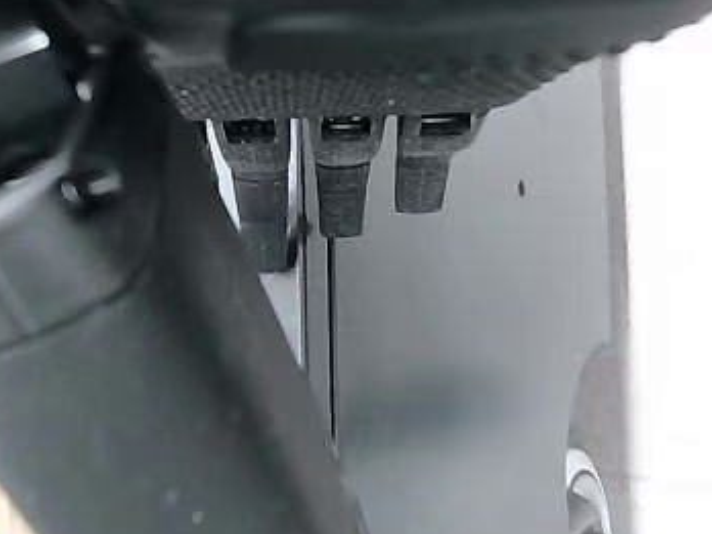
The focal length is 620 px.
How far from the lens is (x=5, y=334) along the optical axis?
5.5cm

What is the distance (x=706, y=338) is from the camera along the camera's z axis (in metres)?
0.516

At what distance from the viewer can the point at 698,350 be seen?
51.8 cm

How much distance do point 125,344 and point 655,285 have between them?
54.3 centimetres

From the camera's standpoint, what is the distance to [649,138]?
542 mm

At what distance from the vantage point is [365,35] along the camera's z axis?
61 mm

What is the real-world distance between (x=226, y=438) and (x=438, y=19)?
0.162 feet

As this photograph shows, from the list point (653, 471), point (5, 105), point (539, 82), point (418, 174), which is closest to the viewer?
point (5, 105)

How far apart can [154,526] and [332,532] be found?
0.092 ft

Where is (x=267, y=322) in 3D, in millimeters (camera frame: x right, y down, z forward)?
(-12, 7, 80)

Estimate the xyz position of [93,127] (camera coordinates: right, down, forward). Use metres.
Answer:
(-0.024, -0.013, 0.055)

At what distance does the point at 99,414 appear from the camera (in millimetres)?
61

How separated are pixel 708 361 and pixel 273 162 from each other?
0.491 m

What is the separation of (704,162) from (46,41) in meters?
0.558

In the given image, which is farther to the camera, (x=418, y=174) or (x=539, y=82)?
(x=418, y=174)

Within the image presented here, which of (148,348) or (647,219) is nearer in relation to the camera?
(148,348)

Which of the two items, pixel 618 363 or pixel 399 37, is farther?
pixel 618 363

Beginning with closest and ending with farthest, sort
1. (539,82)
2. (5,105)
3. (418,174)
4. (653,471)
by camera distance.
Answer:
(5,105), (539,82), (418,174), (653,471)

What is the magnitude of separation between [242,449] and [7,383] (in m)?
0.028

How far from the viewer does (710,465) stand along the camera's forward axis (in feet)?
1.662

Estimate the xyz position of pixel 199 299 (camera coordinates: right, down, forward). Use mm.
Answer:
(-17, 4, 66)

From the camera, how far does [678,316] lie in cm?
52.7

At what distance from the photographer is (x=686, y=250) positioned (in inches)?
20.73
